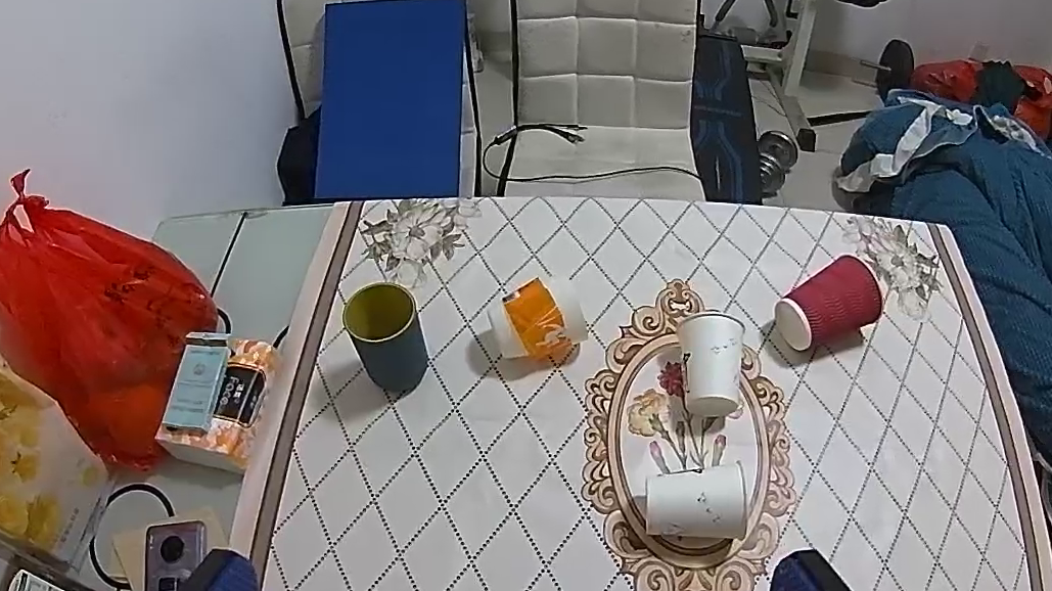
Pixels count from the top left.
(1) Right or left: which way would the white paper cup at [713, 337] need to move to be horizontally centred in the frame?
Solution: Left
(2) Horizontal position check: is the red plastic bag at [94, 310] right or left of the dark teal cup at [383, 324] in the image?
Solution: Left
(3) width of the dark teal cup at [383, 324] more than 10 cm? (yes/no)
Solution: No
